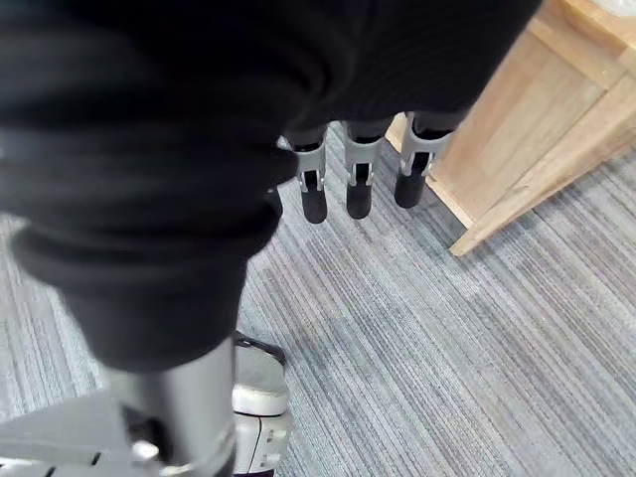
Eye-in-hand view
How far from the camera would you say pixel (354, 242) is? 56.9 cm.
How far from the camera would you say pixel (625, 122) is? 27.2 cm.
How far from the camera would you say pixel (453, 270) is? 54.5 cm.
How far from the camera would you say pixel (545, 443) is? 47.1 cm.
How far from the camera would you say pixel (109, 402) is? 17.0 cm.
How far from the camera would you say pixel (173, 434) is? 9.9 cm.
